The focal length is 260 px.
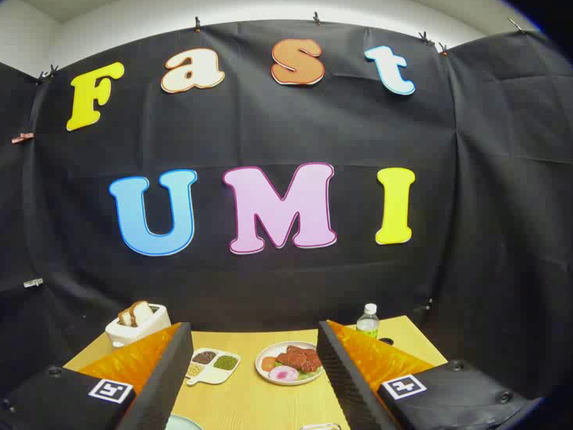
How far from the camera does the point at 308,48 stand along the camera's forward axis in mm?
814

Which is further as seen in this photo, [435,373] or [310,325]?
[310,325]

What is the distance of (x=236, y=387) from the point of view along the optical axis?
1.709 feet

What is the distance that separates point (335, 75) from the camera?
2.754ft

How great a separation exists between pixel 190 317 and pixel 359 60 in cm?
136.2

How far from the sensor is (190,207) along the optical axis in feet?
2.720

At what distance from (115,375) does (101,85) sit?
118.5 cm

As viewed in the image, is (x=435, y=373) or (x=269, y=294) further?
(x=269, y=294)

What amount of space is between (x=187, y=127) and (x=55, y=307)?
1105 mm

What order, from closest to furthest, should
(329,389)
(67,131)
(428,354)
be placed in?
(329,389) → (428,354) → (67,131)

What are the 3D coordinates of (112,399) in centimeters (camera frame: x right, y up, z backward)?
(-5.1, -6.6, -4.4)

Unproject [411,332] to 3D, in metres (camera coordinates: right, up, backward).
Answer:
(0.438, -0.444, -0.714)

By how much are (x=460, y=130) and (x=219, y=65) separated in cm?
103.4

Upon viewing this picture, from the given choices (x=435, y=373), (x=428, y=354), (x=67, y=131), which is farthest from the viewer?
(x=67, y=131)

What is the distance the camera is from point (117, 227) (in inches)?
31.77

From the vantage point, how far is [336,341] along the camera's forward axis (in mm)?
113

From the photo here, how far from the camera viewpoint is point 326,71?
834 millimetres

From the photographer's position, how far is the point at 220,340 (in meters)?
0.786

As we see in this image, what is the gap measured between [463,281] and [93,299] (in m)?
1.611

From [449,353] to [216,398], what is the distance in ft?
3.360

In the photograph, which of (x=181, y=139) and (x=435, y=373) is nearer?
(x=435, y=373)

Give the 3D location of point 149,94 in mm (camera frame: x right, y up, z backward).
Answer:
(-491, 528, -766)

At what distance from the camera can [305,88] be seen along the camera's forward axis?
2.732 ft
